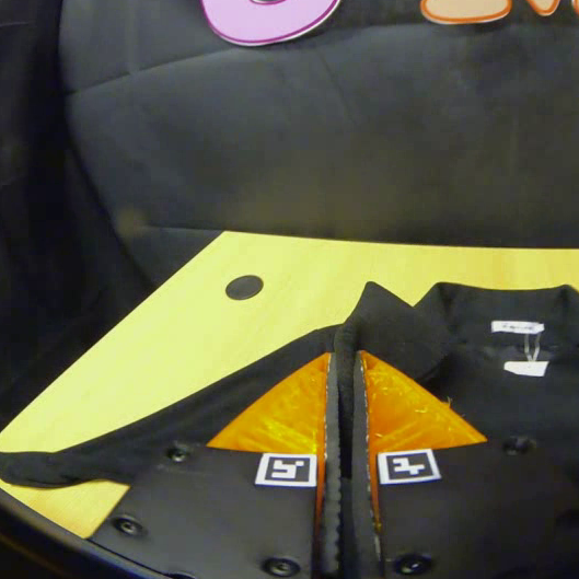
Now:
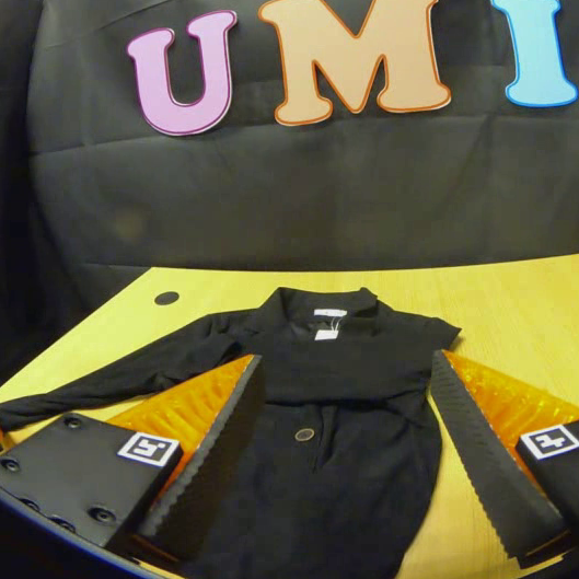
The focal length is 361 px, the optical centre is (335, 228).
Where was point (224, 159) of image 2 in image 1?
[333, 75]
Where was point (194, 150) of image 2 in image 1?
[284, 64]
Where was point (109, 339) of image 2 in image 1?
[154, 366]
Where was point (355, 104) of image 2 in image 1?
[543, 2]
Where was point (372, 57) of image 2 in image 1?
out of view
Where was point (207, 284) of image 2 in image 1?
[305, 263]
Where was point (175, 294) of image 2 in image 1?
[257, 281]
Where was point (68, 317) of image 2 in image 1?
[119, 289]
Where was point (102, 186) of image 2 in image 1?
[153, 123]
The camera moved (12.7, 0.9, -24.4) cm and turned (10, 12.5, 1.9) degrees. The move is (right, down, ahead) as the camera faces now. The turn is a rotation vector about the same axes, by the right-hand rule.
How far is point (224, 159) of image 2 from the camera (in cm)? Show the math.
Match in image 1: (333, 75)
Lens distortion: too large to triangulate
Estimated depth ≈ 72.4 cm
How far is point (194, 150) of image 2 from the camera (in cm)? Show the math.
Match in image 1: (284, 64)
Lens distortion: too large to triangulate
Estimated depth ≈ 72.3 cm
